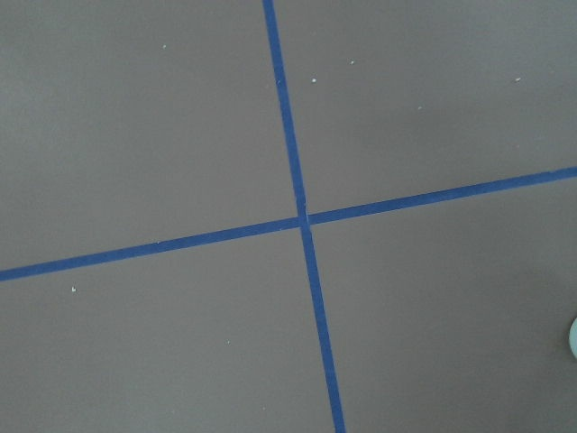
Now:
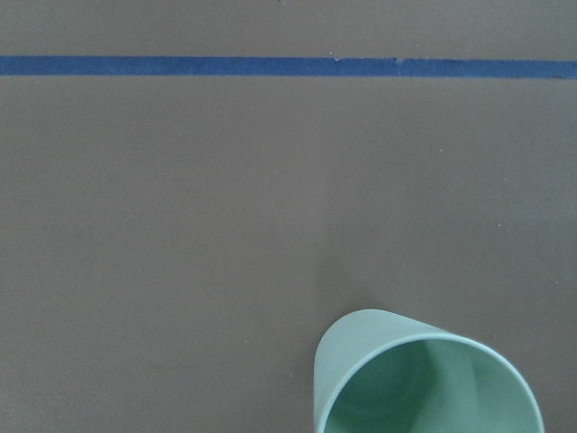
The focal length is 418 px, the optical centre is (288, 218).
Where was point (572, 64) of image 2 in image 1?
out of view
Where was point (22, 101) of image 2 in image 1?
[347, 248]
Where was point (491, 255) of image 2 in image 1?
out of view
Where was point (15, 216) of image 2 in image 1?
[355, 307]
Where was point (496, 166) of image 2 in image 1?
out of view
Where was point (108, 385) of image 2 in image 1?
[420, 386]
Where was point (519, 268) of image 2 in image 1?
out of view
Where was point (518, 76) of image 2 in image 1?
out of view
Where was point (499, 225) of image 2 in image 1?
out of view
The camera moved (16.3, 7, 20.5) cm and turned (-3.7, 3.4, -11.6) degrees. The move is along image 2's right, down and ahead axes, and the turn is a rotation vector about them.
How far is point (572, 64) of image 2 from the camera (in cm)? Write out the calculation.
In image 1: out of view, so can't triangulate
Depth ~ 22.6 cm
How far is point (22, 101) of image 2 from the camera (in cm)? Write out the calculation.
In image 1: (347, 248)
Lens distortion: small
Without the rotation = (347, 248) rotated by (3.7, -3.4, 11.6) degrees = (317, 230)
Parallax in x = 317 - 22 = 295 px
Pixels from centre = 317 - 288 = 29 px
Depth = (focal length * move right - pixels from centre * move ahead) / parallax = (418 * 16.3 - 29 * 20.5) / 295 = (6813.4 - 594.5) / 295 = 6218.9 / 295 = 21.1 cm
